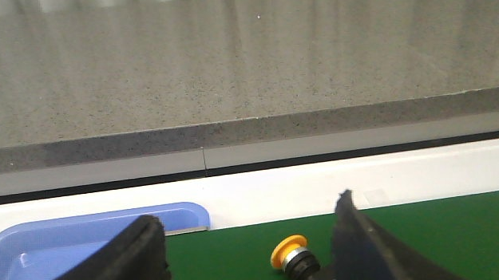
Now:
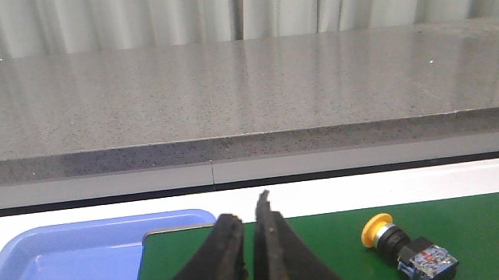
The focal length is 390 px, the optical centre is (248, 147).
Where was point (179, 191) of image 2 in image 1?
[169, 177]
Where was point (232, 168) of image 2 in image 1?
[225, 153]
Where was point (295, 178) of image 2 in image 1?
[293, 161]
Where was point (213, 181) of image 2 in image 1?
[205, 166]
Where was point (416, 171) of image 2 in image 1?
[418, 152]
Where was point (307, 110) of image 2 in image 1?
[305, 88]
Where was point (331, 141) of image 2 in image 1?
[330, 124]
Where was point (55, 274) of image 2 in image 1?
[41, 276]
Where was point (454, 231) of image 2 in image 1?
[461, 238]
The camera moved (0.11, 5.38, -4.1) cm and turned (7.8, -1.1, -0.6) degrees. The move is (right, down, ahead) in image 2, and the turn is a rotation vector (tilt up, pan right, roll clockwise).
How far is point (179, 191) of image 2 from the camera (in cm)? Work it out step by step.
Same point in image 1: (169, 177)
Lens distortion: small
Corrected for the turn = (169, 177) rotated by (-7.8, 1.1, 0.6) degrees = (175, 230)
Shift in y = 230 - 191 = 39 px
Pixels from centre = 230 - 147 = 83 px
Depth = (focal length * move down - pixels from centre * move ahead) / shift = (390 * 5.38 - 83 * (-4.1)) / 39 = (2098.2 - (-340.3)) / 39 = 2438.5 / 39 = 62.5 cm
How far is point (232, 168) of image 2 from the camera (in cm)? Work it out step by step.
Same point in image 1: (225, 153)
Lens distortion: small
Corrected for the turn = (225, 153) rotated by (-7.8, 1.1, 0.6) degrees = (232, 206)
Shift in y = 206 - 168 = 38 px
Pixels from centre = 206 - 147 = 59 px
Depth = (focal length * move down - pixels from centre * move ahead) / shift = (390 * 5.38 - 59 * (-4.1)) / 38 = (2098.2 - (-241.9)) / 38 = 2340.1 / 38 = 61.6 cm
